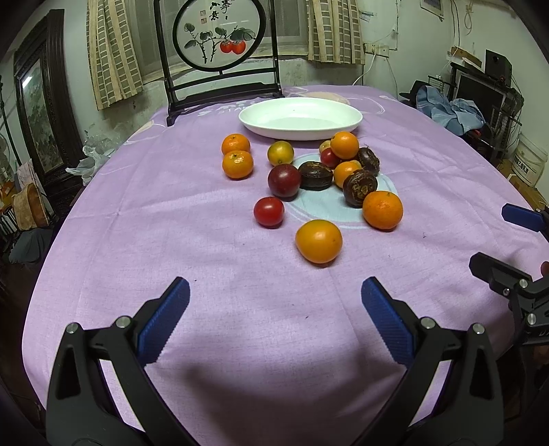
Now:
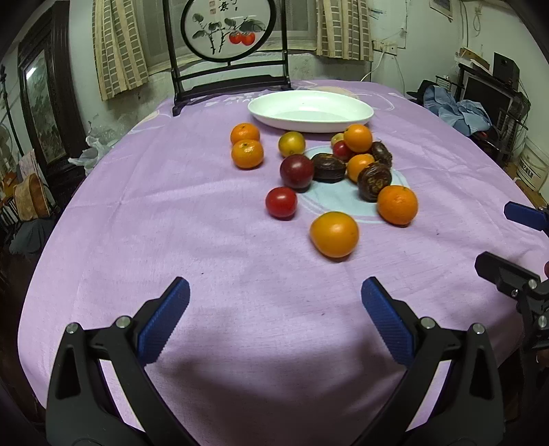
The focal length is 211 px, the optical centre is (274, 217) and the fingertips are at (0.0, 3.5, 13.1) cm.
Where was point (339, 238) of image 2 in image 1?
[322, 245]
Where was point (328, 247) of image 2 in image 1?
[312, 253]
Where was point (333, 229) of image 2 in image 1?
[315, 237]
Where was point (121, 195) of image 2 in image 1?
[118, 206]
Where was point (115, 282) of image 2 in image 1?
[114, 290]
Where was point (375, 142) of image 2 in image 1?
[362, 148]
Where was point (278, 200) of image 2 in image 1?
[265, 210]
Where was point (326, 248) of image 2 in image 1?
[310, 255]
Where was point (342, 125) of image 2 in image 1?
[331, 132]
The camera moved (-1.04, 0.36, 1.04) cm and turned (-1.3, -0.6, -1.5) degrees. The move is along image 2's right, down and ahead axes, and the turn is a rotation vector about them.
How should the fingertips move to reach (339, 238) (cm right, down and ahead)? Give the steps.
Same point in image 1: (322, 245)
Lens distortion: too large to triangulate
Depth by eye ~ 15.2 cm
Right of the camera ~ 4.9 cm
Down from the camera ~ 1.5 cm
From the fingertips = (right, down, depth) - fingertips = (4.9, 1.5, 15.2) - (0.0, 3.5, 13.1) = (4.9, -2.0, 2.1) cm
Between the fingers? no
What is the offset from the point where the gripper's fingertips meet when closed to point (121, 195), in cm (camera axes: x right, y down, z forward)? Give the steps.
Same point in image 1: (118, 206)
Lens distortion: too large to triangulate
Depth by eye ~ 24.9 cm
Right of the camera ~ -22.3 cm
Down from the camera ~ -3.3 cm
From the fingertips = (right, down, depth) - fingertips = (-22.3, -3.3, 24.9) - (0.0, 3.5, 13.1) = (-22.3, -6.8, 11.8) cm
Between the fingers? no
